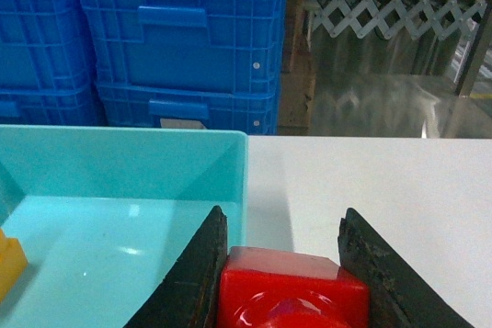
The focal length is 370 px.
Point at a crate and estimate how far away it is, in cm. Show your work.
Position in the image: (171, 40)
Edges: (94, 42), (282, 29)
Span in pixels = sqrt((282 - 94)^2 + (42 - 29)^2) = 188 px
Physical span: about 30.9 cm
Distance from the camera = focal length * physical span / span in pixels = 370 * 30.9 / 188 = 60.8 cm
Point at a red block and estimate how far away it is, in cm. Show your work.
Position in the image: (283, 300)
Edges: (219, 298), (368, 298)
Span in pixels = 368 - 219 = 149 px
Physical span: about 3.2 cm
Distance from the camera = focal length * physical span / span in pixels = 370 * 3.2 / 149 = 7.9 cm
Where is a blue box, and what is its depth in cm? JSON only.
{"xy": [132, 106], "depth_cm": 65.6}
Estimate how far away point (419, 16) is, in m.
1.51
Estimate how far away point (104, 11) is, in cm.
57.5
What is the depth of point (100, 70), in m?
0.63
